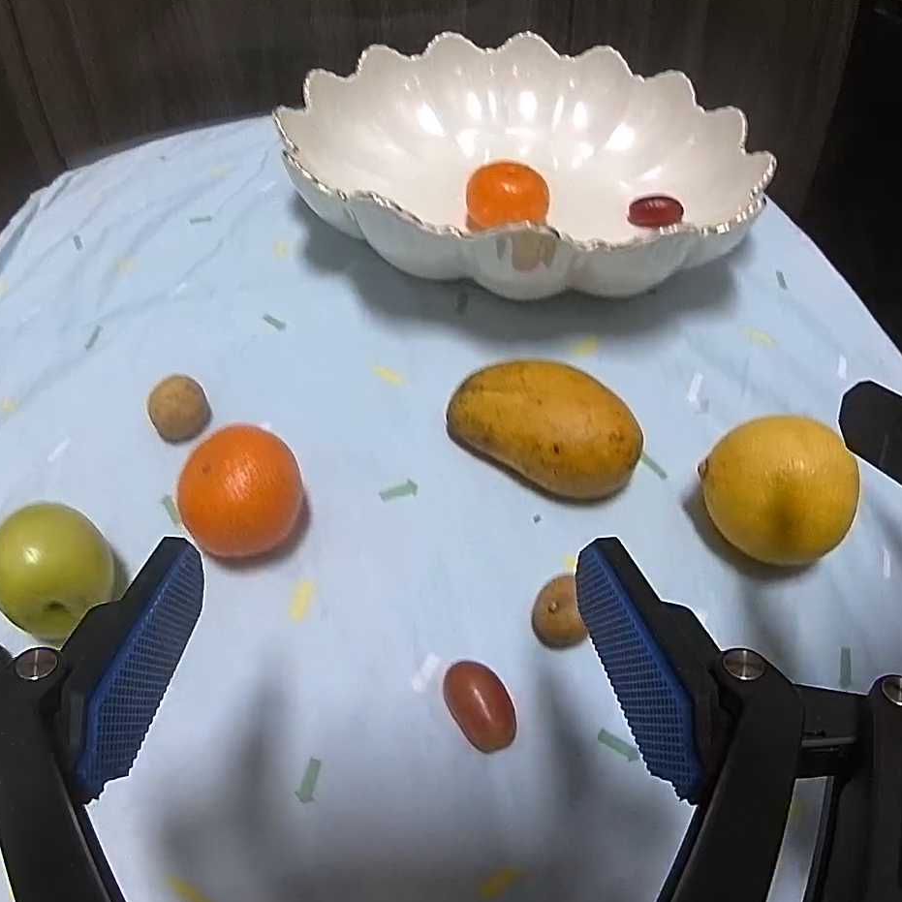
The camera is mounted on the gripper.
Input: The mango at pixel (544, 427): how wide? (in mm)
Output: 47
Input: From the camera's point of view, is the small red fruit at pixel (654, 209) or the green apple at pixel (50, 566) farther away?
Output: small red fruit
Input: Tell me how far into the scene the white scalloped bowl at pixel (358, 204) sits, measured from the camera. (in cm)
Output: 23.9
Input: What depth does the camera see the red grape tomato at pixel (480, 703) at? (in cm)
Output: 15.7
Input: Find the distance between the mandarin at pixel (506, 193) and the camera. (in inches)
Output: 11.6
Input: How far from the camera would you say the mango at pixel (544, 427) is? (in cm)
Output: 20.4
